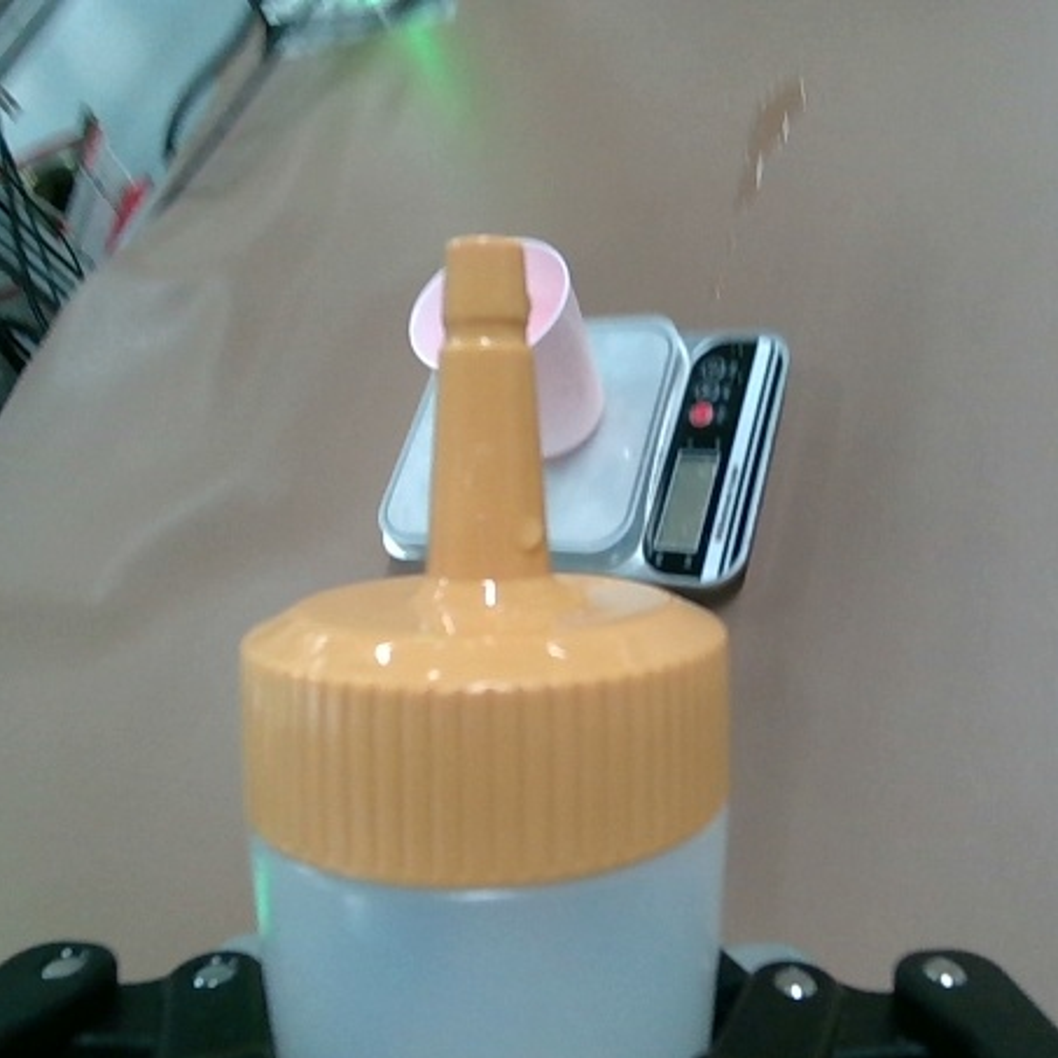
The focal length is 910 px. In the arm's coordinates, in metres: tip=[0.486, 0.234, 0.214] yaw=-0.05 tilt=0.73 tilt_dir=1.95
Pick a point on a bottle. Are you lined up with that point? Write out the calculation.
Bottle: pixel (489, 741)
Where the gripper would land if lowered straight down: (759, 996)
Gap right in the image ≈ 0.035 m (as if seen from straight overhead; perspective puts the point's pixel left of the landing spot)
Gap up in the image ≈ -0.004 m
Image right, in the arm's axes = (cos(yaw), sin(yaw)) = (cos(-0.05), sin(-0.05)) = (0.999, -0.050)
Image up, in the arm's axes = (-sin(yaw), cos(yaw)) = (0.050, 0.999)
Move = gap right × image right + gap up × image up = 0.035 × (0.999, -0.050) + (-0.004) × (0.050, 0.999) = (0.035, -0.006) m
New position = tip + move = (0.486, 0.234) + (0.035, -0.006) = (0.521, 0.228) m
Distance to move = √(0.035² + (-0.006)²) = 0.036 m
Lined up (within 0.02 m)? 0.036 ≥ 0.02, so no
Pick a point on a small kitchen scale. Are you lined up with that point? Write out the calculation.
Small kitchen scale: pixel (655, 500)
Where the gripper would land if lowered straight down: (759, 996)
Gap right in the image ≈ -0.021 m
Gap up in the image ≈ 0.218 m
Image right, in the arm's axes = (cos(yaw), sin(yaw)) = (cos(-0.05), sin(-0.05)) = (0.999, -0.050)
Image up, in the arm's axes = (-sin(yaw), cos(yaw)) = (0.050, 0.999)
Move = gap right × image right + gap up × image up = -0.021 × (0.999, -0.050) + 0.218 × (0.050, 0.999) = (-0.010, 0.219) m
New position = tip + move = (0.486, 0.234) + (-0.010, 0.219) = (0.476, 0.453) m
Distance to move = √((-0.010)² + 0.219²) = 0.219 m
Lined up (within 0.02 m)? 0.219 ≥ 0.02, so no
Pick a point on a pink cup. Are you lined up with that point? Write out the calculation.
Pink cup: pixel (571, 402)
Where the gripper would land if lowered straight down: (759, 996)
Gap right in the image ≈ -0.046 m
Gap up in the image ≈ 0.249 m
Image right, in the arm's axes = (cos(yaw), sin(yaw)) = (cos(-0.05), sin(-0.05)) = (0.999, -0.050)
Image up, in the arm's axes = (-sin(yaw), cos(yaw)) = (0.050, 0.999)
Move = gap right × image right + gap up × image up = -0.046 × (0.999, -0.050) + 0.249 × (0.050, 0.999) = (-0.034, 0.251) m
New position = tip + move = (0.486, 0.234) + (-0.034, 0.251) = (0.452, 0.485) m
Distance to move = √((-0.034)² + 0.251²) = 0.253 m
Lined up (within 0.02 m)? 0.253 ≥ 0.02, so no
